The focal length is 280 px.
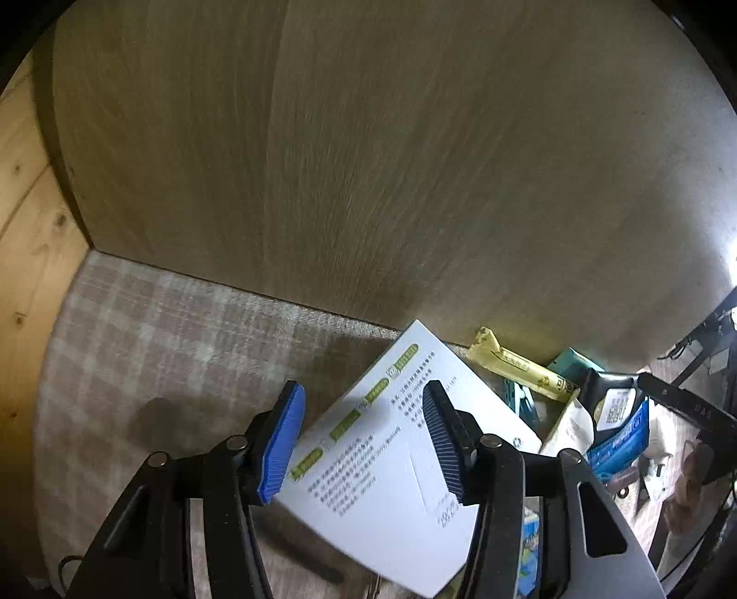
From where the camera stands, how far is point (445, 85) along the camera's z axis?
0.067m

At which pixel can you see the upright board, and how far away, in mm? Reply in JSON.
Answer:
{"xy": [369, 161], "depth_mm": 95}

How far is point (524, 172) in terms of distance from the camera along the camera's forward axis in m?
0.086

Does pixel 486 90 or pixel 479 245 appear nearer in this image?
pixel 486 90

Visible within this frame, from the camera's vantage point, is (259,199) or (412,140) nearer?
(412,140)

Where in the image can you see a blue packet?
(622,438)

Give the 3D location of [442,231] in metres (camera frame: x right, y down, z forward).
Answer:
(0.034, -0.035, 0.115)

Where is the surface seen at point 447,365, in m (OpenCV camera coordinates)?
(0.041, 0.026, 0.134)

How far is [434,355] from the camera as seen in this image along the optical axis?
0.135 metres

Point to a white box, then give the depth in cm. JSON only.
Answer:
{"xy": [383, 484], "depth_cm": 10.6}

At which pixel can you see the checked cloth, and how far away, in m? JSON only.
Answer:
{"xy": [161, 332], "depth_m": 0.143}

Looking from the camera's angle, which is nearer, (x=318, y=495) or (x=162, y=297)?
(x=318, y=495)

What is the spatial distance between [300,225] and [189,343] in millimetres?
99

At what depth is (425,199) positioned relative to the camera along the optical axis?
0.342 ft

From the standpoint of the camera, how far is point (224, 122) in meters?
0.082

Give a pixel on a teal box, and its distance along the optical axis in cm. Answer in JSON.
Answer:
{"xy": [576, 362], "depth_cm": 17.1}

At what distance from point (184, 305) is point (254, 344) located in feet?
0.181

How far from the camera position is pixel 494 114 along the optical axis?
2.81 inches

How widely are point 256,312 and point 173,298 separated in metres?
0.060

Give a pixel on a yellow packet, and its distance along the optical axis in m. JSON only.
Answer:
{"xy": [525, 369], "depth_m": 0.166}

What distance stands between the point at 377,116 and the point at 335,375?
13.2 centimetres

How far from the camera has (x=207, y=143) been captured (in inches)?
3.51

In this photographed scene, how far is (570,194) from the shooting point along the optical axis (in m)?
0.087
